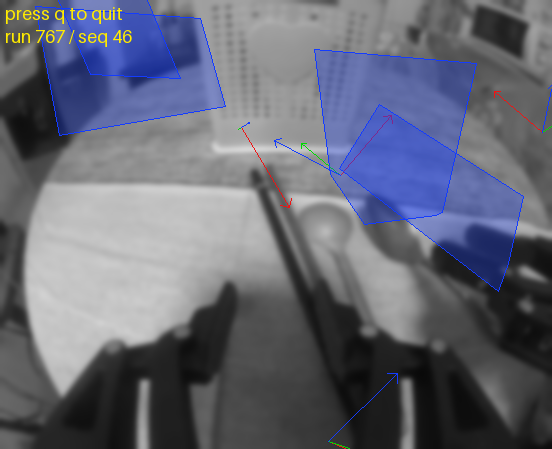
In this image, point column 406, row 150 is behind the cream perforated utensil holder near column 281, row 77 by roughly 8 centimeters.
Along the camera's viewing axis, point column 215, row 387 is 10 centimeters out.
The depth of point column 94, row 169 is 20 centimeters.
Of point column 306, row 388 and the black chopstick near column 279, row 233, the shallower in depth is point column 306, row 388.
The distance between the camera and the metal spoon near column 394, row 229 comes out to 14 centimeters.
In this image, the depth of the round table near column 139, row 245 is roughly 15 centimeters.
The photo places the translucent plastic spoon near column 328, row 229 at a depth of 16 centimeters.
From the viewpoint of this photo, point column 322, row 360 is 11 centimeters away.
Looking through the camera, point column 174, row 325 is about 11 centimeters away.
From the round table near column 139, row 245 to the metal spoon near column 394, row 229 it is 17 centimeters.
